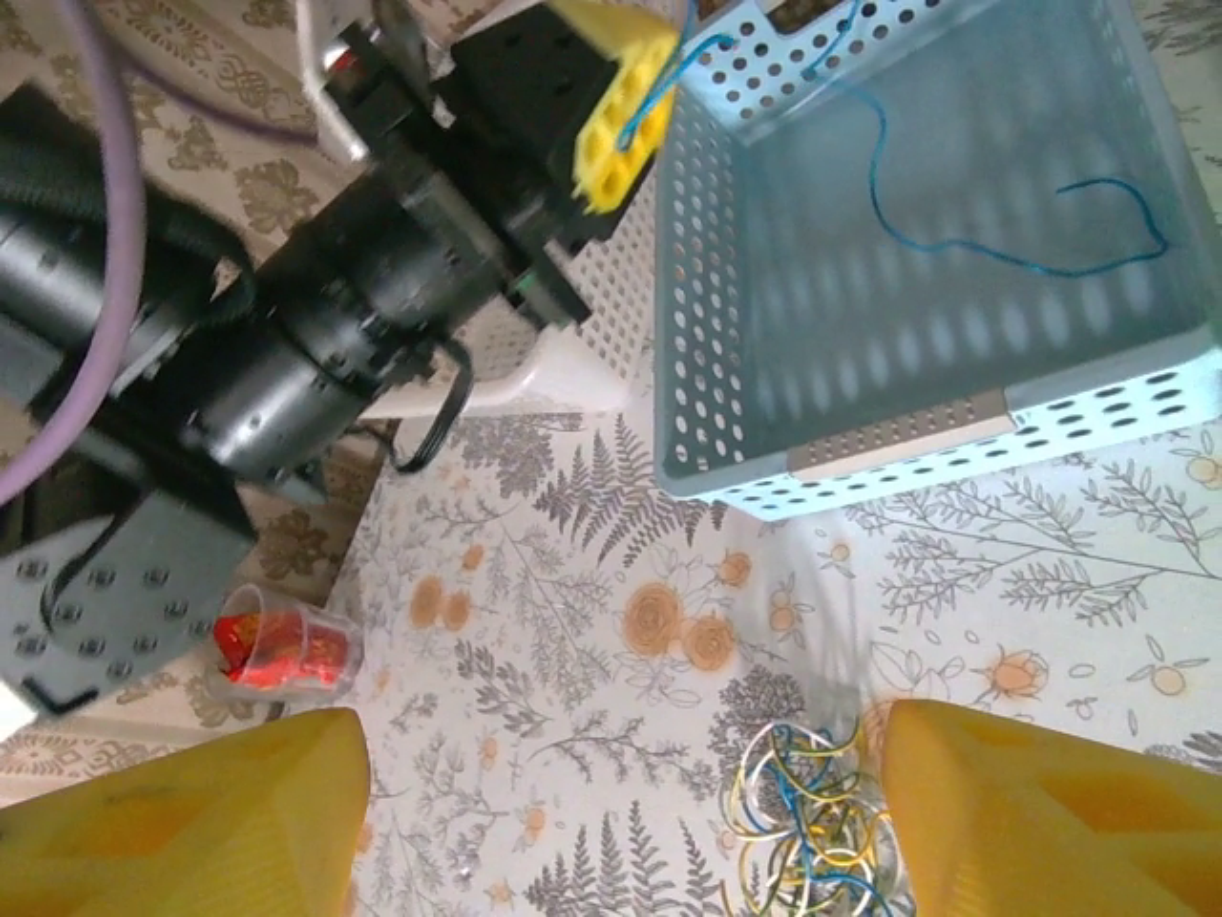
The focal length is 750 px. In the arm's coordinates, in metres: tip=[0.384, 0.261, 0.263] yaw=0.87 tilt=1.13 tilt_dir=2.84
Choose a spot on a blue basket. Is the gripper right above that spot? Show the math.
Blue basket: at (919, 430)
Going straight down, the gripper lands at: (1084, 836)
Gap right in the image ~ 0.005 m, after correcting for the viewing angle (in raw pixels, the point is left of the landing spot)
Gap up in the image ~ 0.120 m
Image right, in the arm's axes = (cos(yaw), sin(yaw)) = (cos(0.87), sin(0.87)) = (0.645, 0.764)
Image up, in the arm's axes = (-sin(yaw), cos(yaw)) = (-0.764, 0.645)
Move = gap right * image right + gap up * image up = 0.005 * (0.645, 0.764) + 0.120 * (-0.764, 0.645) = (-0.088, 0.081) m
Goal = tip + move = (0.384, 0.261) + (-0.088, 0.081) = (0.296, 0.342) m
Length of the move = sqrt((-0.088)**2 + 0.081**2) = 0.120 m
Lined up (within 0.02 m)? 0.120 >= 0.02, so no
